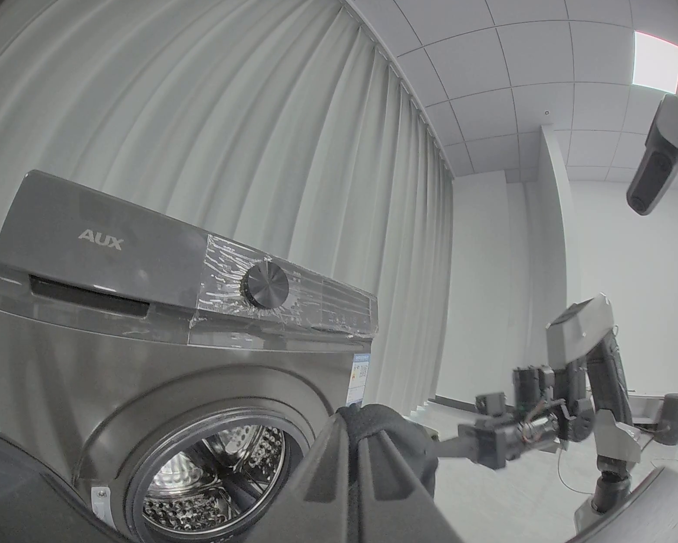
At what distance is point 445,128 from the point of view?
211.4 centimetres

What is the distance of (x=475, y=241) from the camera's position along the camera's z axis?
244.2 cm

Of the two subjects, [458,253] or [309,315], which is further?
[458,253]

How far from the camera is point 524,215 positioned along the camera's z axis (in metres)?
2.26

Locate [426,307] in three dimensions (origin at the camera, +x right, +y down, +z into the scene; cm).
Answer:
(76.1, 31.0, 187.1)

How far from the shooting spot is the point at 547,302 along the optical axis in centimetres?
188.7

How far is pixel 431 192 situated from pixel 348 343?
207.6 cm

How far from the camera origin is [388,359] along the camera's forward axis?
1.37 metres

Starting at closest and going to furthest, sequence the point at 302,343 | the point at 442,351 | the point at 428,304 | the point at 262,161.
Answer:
the point at 302,343 → the point at 262,161 → the point at 428,304 → the point at 442,351

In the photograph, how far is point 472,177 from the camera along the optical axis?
2642mm

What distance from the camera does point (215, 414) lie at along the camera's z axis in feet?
0.75

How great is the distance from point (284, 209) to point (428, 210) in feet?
4.99

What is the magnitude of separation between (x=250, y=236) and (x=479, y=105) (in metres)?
2.41

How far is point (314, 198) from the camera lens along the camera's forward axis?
91.6 cm

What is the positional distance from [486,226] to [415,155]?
134.5 centimetres

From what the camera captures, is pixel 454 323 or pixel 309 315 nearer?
pixel 309 315

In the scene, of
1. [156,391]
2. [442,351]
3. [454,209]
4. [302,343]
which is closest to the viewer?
[156,391]

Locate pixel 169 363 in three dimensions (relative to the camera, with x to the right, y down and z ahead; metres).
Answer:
(-0.178, 0.091, 0.190)

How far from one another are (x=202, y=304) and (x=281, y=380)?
165mm

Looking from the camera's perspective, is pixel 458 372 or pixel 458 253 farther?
pixel 458 253

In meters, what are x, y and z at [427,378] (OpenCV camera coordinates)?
(0.895, 1.063, 2.011)

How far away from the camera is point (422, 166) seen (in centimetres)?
192.0

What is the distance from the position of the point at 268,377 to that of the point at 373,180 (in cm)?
122.7
